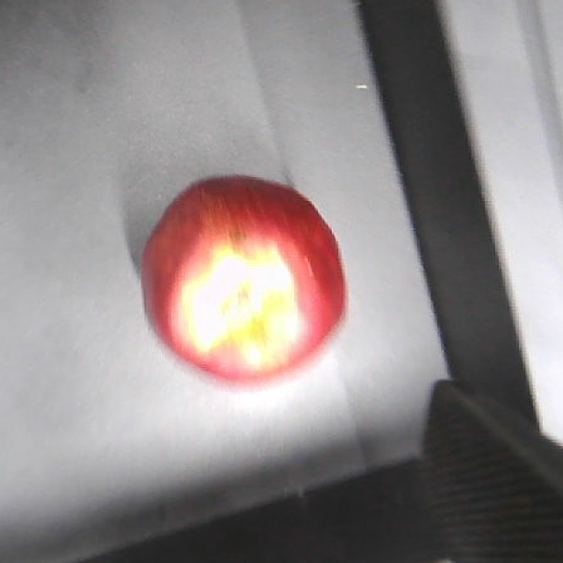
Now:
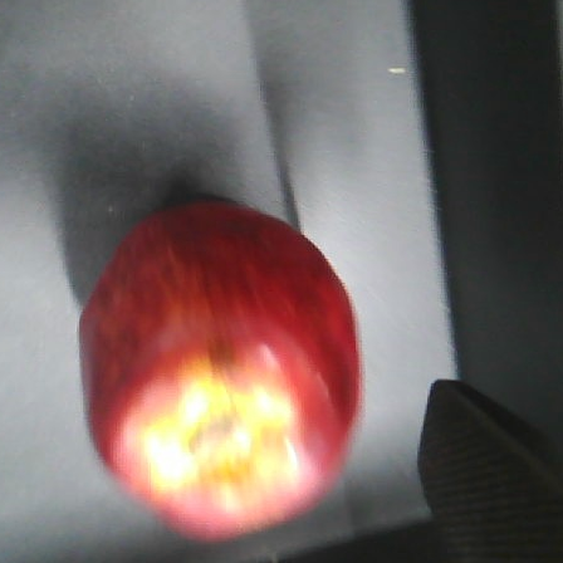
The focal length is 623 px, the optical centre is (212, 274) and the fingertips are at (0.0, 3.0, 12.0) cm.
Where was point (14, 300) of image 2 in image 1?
[88, 269]
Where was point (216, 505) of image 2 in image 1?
[242, 360]
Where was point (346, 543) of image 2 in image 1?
[359, 476]
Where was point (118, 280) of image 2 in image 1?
[169, 217]
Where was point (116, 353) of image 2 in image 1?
[170, 252]
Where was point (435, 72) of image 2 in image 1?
[387, 85]
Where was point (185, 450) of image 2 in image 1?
[218, 312]
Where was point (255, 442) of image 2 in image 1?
[265, 305]
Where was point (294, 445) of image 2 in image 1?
[292, 307]
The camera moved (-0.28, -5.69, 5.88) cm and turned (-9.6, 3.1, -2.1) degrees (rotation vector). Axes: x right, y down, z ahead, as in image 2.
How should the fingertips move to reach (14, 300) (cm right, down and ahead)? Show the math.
Match in image 1: (88, 269)
Lens distortion: small
With the camera's turn undone = (88, 269) rotated by (9.6, -3.1, 2.1) degrees = (52, 157)
Shift in y = 157 - 300 = -143 px
Pixels from centre = 157 - 274 = -117 px
Depth = (focal length * move down - pixels from centre * move ahead) / shift = (623 * (-5.69) - (-117) * 5.88) / (-143) = (-3544.87 - (-687.96)) / (-143) = -2856.91 / (-143) = 20.0 cm
Right of the camera = (x - centre x) * depth / focal length = (14 - 212) * 20.0 / 623 = -6.4 cm
Down from the camera = (y - centre y) * depth / focal length = (300 - 274) * 20.0 / 623 = 0.8 cm
Offset = (right, down, depth) - fingertips = (-6.4, 0.8, 20.0) - (0.0, 3.0, 12.0) = (-6.4, -2.2, 8.0) cm
If I closed now, would that point be between the fingertips? no
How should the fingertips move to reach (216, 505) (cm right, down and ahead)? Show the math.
Match in image 1: (242, 360)
Lens distortion: small
With the camera's turn undone = (242, 360) rotated by (9.6, -3.1, 2.1) degrees = (207, 255)
Shift in y = 255 - 505 = -250 px
Pixels from centre = 255 - 274 = -19 px
Depth = (focal length * move down - pixels from centre * move ahead) / shift = (623 * (-5.69) - (-19) * 5.88) / (-250) = (-3544.87 - (-111.72)) / (-250) = -3433.15 / (-250) = 13.7 cm
Right of the camera = (x - centre x) * depth / focal length = (216 - 212) * 13.7 / 623 = 0.1 cm
Down from the camera = (y - centre y) * depth / focal length = (505 - 274) * 13.7 / 623 = 5.1 cm
Offset = (right, down, depth) - fingertips = (0.1, 5.1, 13.7) - (0.0, 3.0, 12.0) = (0.1, 2.1, 1.7) cm
If I closed now, would that point be between the fingertips? no
